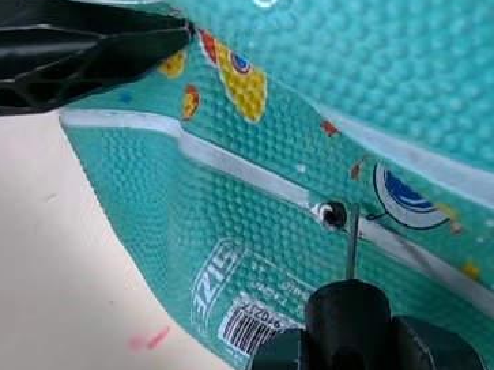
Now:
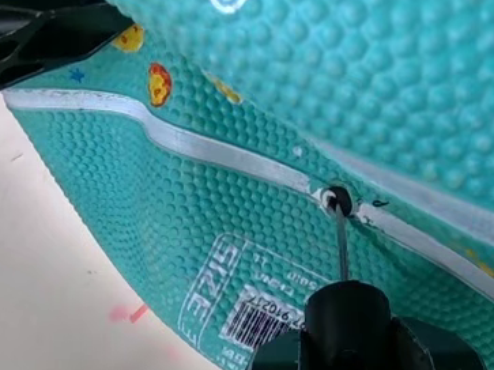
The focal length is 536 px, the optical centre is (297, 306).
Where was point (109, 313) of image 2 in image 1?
[127, 341]
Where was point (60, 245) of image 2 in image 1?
[84, 276]
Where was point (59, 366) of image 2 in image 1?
out of view
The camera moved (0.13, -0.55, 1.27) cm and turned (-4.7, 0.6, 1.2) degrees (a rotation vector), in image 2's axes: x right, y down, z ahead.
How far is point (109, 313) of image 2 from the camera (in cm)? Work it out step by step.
Same point in image 1: (127, 341)
Lens distortion: small
Corrected for the turn = (127, 341) rotated by (4.7, -0.6, -1.2) degrees = (122, 301)
Shift in x = 122 - 109 = 13 px
Pixels from centre = 122 - 297 = -175 px
Depth = (focal length * move right - pixels from centre * move ahead) / shift = (536 * 0.13 - (-175) * 1.27) / 13 = (69.68 - (-222.25)) / 13 = 291.93 / 13 = 22.5 cm
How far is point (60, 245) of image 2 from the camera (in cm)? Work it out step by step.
Same point in image 1: (84, 276)
Lens distortion: small
Corrected for the turn = (84, 276) rotated by (4.7, -0.6, -1.2) degrees = (75, 236)
Shift in x = 75 - 60 = 15 px
Pixels from centre = 75 - 297 = -222 px
Depth = (focal length * move right - pixels from centre * move ahead) / shift = (536 * 0.13 - (-222) * 1.27) / 15 = (69.68 - (-281.94)) / 15 = 351.62 / 15 = 23.4 cm
